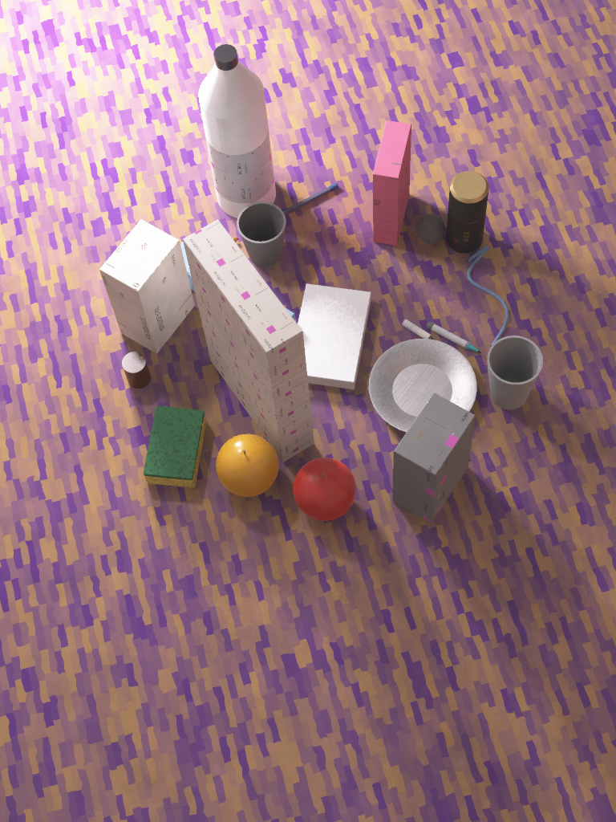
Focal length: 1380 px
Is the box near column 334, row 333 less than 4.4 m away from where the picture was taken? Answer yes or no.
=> Yes
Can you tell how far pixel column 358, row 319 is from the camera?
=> Around 1.93 m
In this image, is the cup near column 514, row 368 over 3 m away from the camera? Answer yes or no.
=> No
